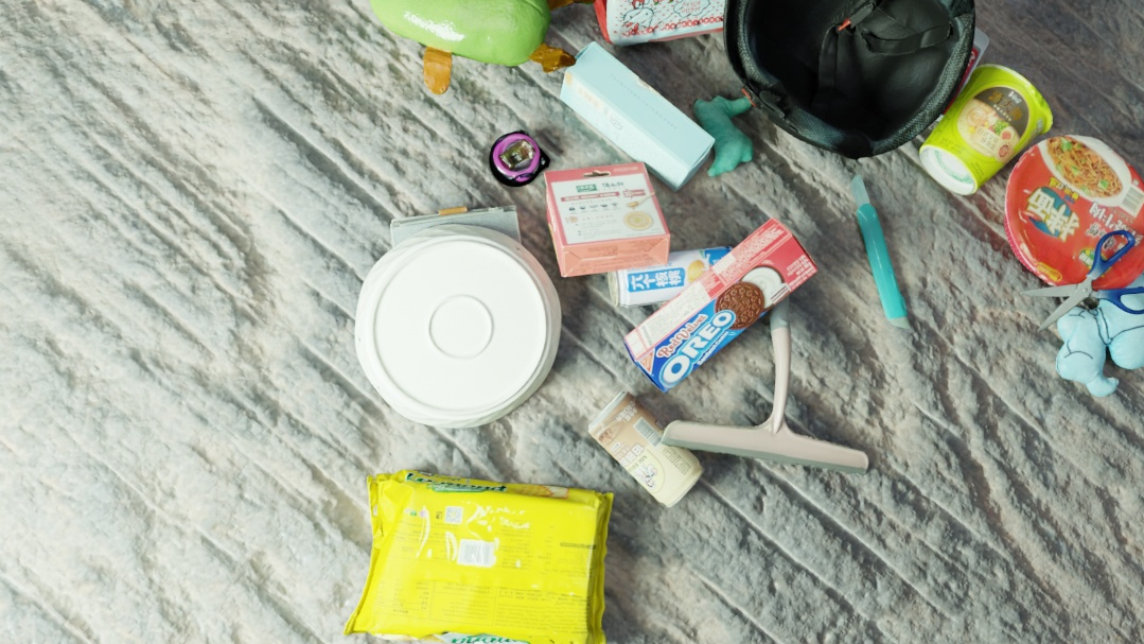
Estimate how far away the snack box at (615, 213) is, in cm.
102.7
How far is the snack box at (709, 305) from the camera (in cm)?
100.2
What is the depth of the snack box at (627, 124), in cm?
106.0
